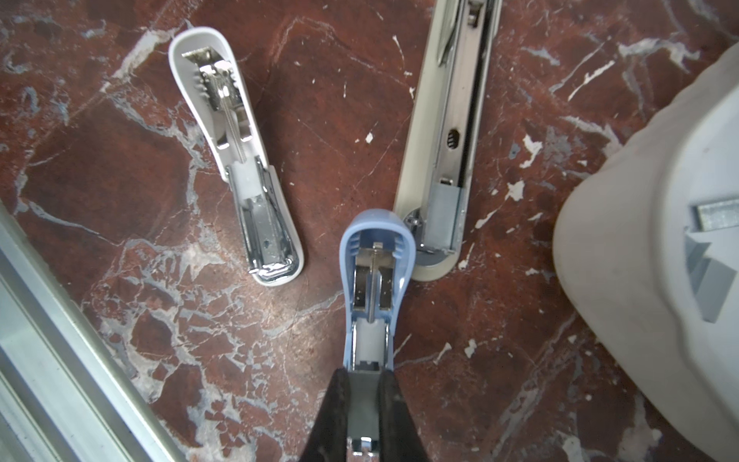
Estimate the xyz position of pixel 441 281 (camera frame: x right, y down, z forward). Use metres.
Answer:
(0.043, 0.024, 0.138)

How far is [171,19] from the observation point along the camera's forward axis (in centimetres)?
15.2

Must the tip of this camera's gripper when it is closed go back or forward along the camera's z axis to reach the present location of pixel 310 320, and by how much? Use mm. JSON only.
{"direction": "forward", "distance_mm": 45}

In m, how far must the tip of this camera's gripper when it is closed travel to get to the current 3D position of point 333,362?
0.046

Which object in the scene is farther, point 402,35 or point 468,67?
point 402,35

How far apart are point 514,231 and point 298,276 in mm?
117

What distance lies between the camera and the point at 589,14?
14.3 centimetres

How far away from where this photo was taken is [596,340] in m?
0.134

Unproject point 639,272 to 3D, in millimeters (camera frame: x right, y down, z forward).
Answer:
(87, 12, 81)

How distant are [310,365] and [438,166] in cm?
11.3

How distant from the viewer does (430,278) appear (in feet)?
0.435

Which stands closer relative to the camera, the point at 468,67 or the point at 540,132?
the point at 468,67

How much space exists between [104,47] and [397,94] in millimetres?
173

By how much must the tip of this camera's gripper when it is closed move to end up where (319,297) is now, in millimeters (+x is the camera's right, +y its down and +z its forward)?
(-21, -18, 45)

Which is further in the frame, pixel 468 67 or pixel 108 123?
pixel 108 123

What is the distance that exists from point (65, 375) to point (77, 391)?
0.011 meters

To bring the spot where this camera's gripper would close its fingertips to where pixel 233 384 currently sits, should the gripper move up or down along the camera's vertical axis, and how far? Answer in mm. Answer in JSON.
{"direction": "down", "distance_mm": 25}

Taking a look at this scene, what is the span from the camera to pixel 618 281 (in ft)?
0.299

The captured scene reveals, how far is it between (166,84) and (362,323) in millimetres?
166

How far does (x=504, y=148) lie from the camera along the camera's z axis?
141 millimetres

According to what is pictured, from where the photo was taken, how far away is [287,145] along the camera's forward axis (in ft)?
0.476

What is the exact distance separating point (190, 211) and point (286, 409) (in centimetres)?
11.3

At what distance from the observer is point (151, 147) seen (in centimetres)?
14.7

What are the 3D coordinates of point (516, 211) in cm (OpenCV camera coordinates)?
(8.4, -1.0, 13.9)

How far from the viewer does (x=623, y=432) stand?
0.131m
